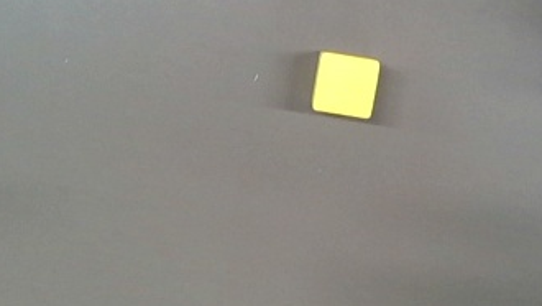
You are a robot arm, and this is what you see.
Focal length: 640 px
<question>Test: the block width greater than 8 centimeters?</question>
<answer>Nope</answer>
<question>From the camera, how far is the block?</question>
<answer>Roughly 53.1 centimeters</answer>
